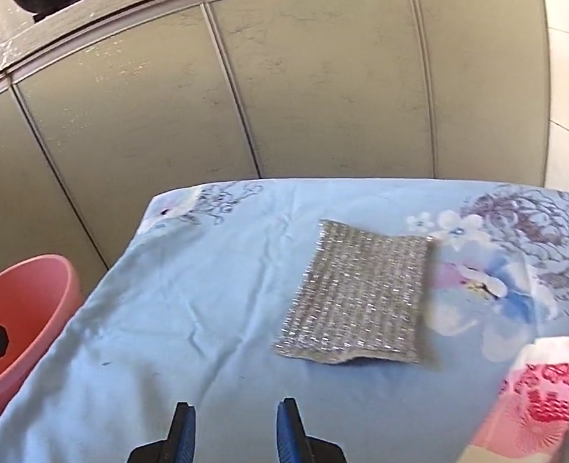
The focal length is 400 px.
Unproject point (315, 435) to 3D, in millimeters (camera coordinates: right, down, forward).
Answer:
(18, 103, 184)

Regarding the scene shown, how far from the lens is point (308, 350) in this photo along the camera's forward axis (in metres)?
0.227

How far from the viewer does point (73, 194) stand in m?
0.749

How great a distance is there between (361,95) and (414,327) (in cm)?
63.9

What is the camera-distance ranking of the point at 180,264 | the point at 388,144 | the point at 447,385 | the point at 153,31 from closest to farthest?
the point at 447,385, the point at 180,264, the point at 153,31, the point at 388,144

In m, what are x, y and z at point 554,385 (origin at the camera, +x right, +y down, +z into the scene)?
(0.131, 0.063, 0.144)

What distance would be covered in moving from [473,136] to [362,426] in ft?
2.779

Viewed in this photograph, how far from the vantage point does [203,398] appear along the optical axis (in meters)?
0.214

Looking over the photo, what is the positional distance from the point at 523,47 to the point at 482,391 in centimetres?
90.1

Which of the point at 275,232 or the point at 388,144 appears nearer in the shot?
the point at 275,232

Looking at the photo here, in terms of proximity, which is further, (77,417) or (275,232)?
(275,232)

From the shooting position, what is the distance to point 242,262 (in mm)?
318

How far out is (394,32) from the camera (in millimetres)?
701

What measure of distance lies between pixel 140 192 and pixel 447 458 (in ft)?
2.472

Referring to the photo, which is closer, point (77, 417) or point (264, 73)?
point (77, 417)

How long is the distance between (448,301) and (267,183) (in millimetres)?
215

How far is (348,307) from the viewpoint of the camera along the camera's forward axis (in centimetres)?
24.3

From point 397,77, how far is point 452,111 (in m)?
0.157

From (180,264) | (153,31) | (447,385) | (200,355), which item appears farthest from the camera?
(153,31)

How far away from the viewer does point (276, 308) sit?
0.872 feet

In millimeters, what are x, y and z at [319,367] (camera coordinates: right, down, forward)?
(21, 78, 220)

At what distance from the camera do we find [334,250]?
0.284 meters

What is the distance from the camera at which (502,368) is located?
193 mm
